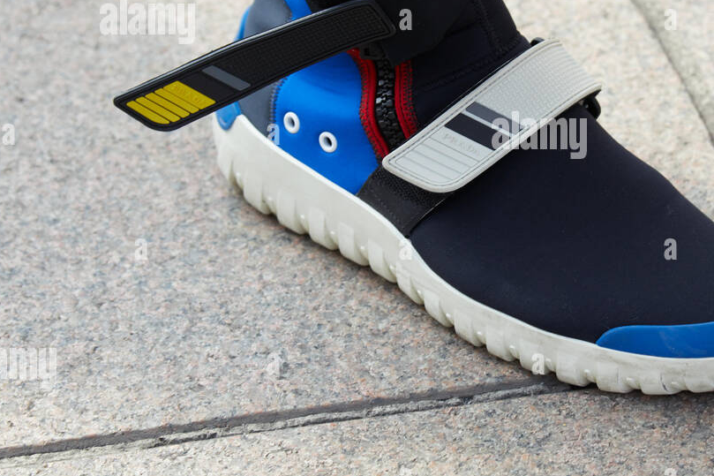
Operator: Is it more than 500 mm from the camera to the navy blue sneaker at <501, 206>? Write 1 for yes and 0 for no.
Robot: 1
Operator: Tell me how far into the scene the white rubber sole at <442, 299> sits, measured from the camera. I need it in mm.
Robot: 767 mm.
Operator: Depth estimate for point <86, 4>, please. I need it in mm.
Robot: 980 mm.
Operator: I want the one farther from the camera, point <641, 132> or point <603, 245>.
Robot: Point <641, 132>.
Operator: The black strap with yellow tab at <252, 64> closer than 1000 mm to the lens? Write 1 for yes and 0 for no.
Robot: 1
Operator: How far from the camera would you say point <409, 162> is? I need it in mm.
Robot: 757 mm.
